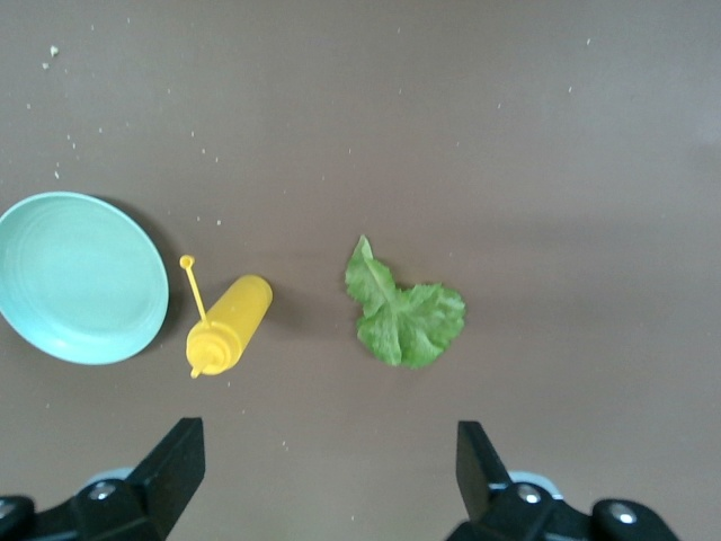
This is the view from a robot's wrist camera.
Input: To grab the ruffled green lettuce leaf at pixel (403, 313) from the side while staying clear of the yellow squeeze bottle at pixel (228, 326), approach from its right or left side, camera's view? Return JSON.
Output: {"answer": "right"}
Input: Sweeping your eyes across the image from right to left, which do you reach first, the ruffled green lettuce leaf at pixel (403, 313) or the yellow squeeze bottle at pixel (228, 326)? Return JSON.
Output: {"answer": "the ruffled green lettuce leaf"}
